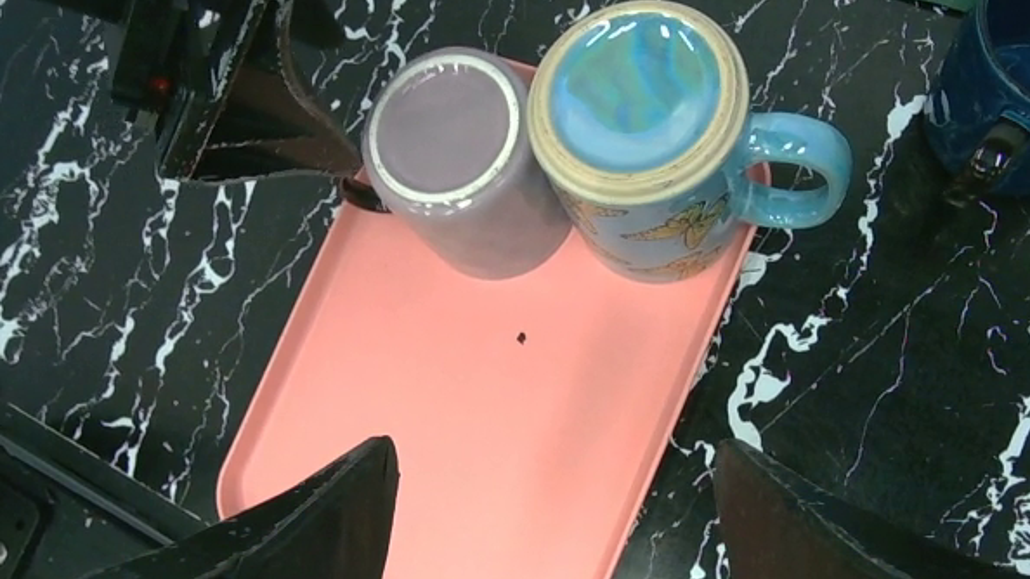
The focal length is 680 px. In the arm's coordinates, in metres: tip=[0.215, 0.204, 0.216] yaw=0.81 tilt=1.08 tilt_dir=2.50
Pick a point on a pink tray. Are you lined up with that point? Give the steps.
Pink tray: at (533, 439)
Going straight down, the gripper lands at: (647, 478)
Error right in the picture ≈ -0.059 m
Error up in the picture ≈ 0.021 m
Picture right, in the arm's axes = (cos(yaw), sin(yaw)) = (cos(0.81), sin(0.81)) = (0.689, 0.724)
Picture up, in the arm's axes = (-sin(yaw), cos(yaw)) = (-0.724, 0.689)
Move = error right * picture right + error up * picture up = -0.059 * (0.689, 0.724) + 0.021 * (-0.724, 0.689) = (-0.056, -0.028) m
Goal = tip + move = (0.215, 0.204) + (-0.056, -0.028) = (0.159, 0.176) m
Length of the move = sqrt((-0.056)^2 + (-0.028)^2) = 0.063 m
Lined up (within 0.02 m)? 0.063 >= 0.02, so no
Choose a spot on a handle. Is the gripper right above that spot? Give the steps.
Handle: at (803, 141)
Going straight down, the gripper lands at: (647, 478)
Error right in the picture ≈ 0.072 m
Error up in the picture ≈ 0.120 m
Picture right, in the arm's axes = (cos(yaw), sin(yaw)) = (cos(0.81), sin(0.81)) = (0.689, 0.724)
Picture up, in the arm's axes = (-sin(yaw), cos(yaw)) = (-0.724, 0.689)
Move = error right * picture right + error up * picture up = 0.072 * (0.689, 0.724) + 0.120 * (-0.724, 0.689) = (-0.037, 0.135) m
Goal = tip + move = (0.215, 0.204) + (-0.037, 0.135) = (0.178, 0.339) m
Length of the move = sqrt((-0.037)^2 + 0.135^2) = 0.140 m
Lined up (within 0.02 m)? 0.140 >= 0.02, so no
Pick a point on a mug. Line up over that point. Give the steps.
Mug: at (649, 139)
Going straight down, the gripper lands at: (647, 478)
Error right in the picture ≈ 0.016 m
Error up in the picture ≈ 0.116 m
Picture right, in the arm's axes = (cos(yaw), sin(yaw)) = (cos(0.81), sin(0.81)) = (0.689, 0.724)
Picture up, in the arm's axes = (-sin(yaw), cos(yaw)) = (-0.724, 0.689)
Move = error right * picture right + error up * picture up = 0.016 * (0.689, 0.724) + 0.116 * (-0.724, 0.689) = (-0.073, 0.092) m
Goal = tip + move = (0.215, 0.204) + (-0.073, 0.092) = (0.142, 0.296) m
Length of the move = sqrt((-0.073)^2 + 0.092^2) = 0.117 m
Lined up already (within 0.02 m)? 0.117 >= 0.02, so no
